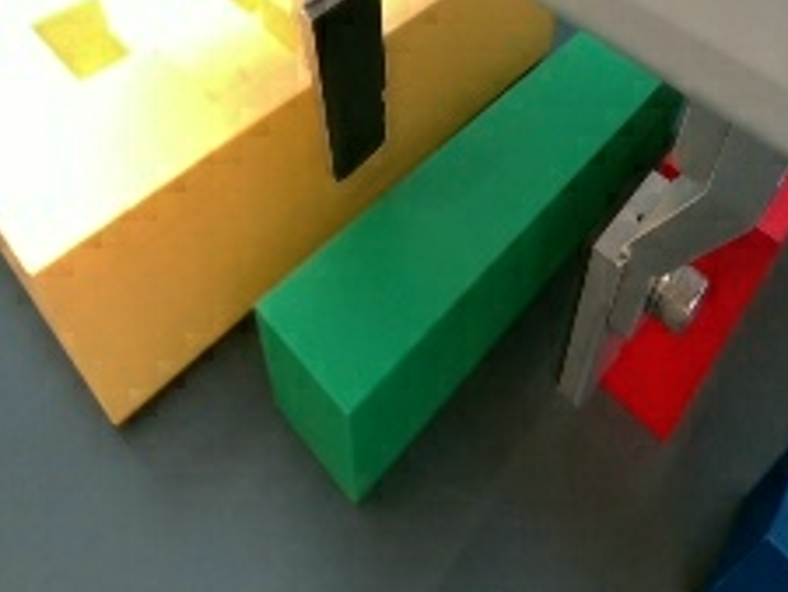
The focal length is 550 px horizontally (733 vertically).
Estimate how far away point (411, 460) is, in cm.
16.7
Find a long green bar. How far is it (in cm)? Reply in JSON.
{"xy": [379, 327], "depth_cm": 14.2}
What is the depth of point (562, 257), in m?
0.205
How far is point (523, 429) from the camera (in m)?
0.174
